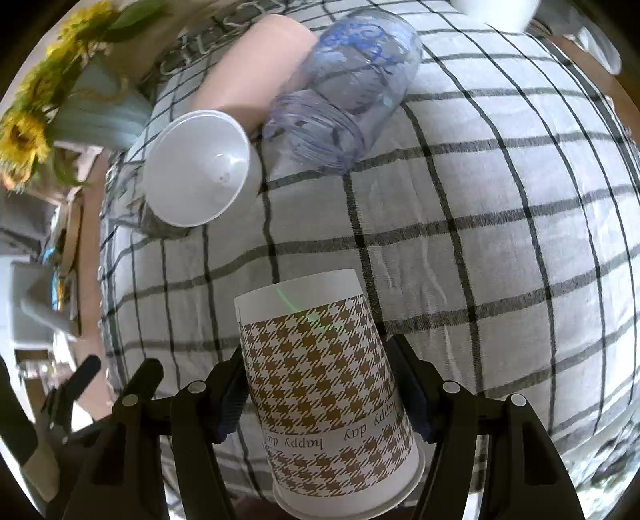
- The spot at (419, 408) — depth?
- approximately 2.8 in
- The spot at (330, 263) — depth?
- approximately 5.8 in
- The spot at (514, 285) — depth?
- approximately 4.4 in
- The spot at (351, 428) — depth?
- approximately 2.7 in
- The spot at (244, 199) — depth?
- approximately 6.6 in
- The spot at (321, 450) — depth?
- approximately 2.6 in
